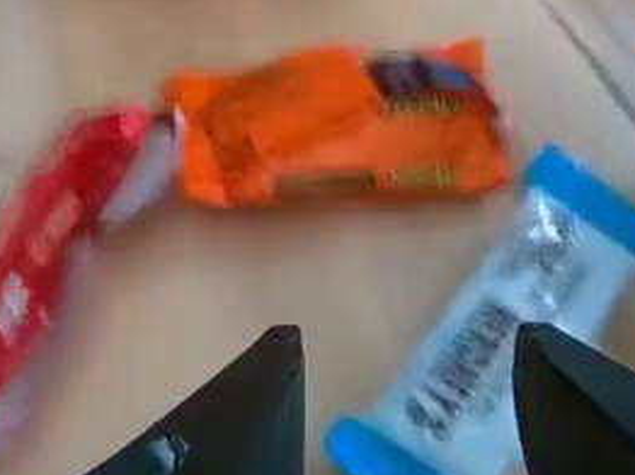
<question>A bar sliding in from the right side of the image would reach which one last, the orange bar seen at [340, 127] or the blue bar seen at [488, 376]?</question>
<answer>the orange bar</answer>
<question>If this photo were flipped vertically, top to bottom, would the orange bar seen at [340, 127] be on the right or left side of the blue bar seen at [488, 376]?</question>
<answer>left</answer>
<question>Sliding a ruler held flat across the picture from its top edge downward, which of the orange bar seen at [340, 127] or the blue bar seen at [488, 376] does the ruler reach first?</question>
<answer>the orange bar</answer>
